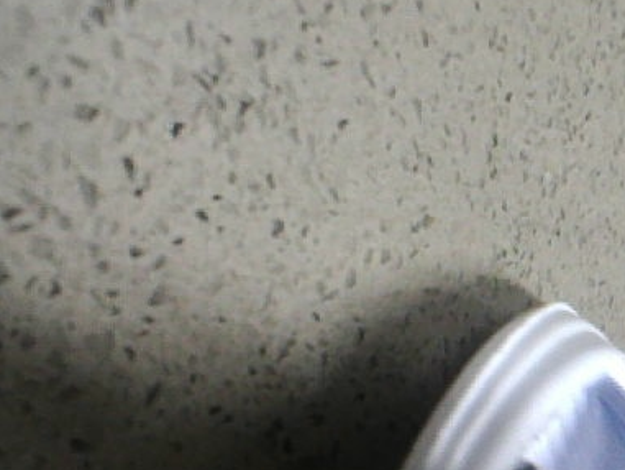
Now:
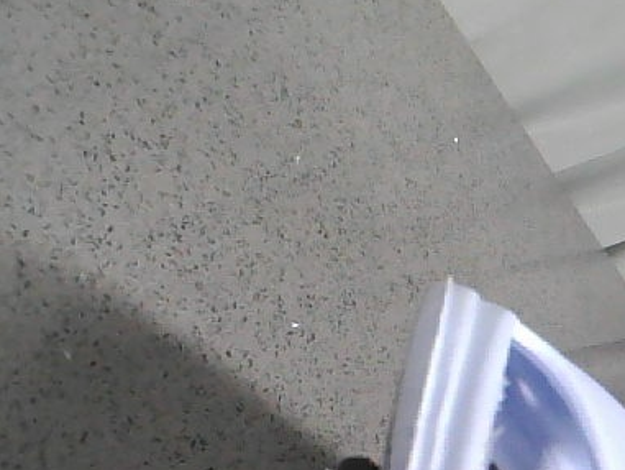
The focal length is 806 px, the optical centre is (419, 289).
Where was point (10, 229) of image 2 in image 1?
[498, 85]
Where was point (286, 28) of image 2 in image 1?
out of view
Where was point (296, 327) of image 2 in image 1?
out of view
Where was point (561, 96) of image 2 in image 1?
out of view
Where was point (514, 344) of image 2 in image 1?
moved
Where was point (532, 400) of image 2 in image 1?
moved
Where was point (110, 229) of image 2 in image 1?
[591, 115]
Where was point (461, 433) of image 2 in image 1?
moved
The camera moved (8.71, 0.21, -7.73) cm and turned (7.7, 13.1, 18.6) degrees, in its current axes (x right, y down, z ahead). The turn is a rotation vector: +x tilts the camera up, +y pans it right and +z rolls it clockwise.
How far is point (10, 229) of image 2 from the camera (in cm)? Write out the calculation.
Same point in image 1: (498, 85)
Lens distortion: small
Corrected for the turn = (498, 85) rotated by (-7.7, -13.1, -18.6) degrees = (265, 209)
Disparity in x = 265 - 10 = 255 px
Pixels from centre = 265 - 419 = -154 px
Depth = (focal length * move right - pixels from centre * move ahead) / disparity = (806 * 8.71 - (-154) * (-7.73)) / 255 = (7020.26 - 1190.42) / 255 = 5829.84 / 255 = 22.9 cm
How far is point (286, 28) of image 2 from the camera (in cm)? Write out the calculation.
Same point in image 1: out of view, so can't triangulate
Depth: about 38.5 cm
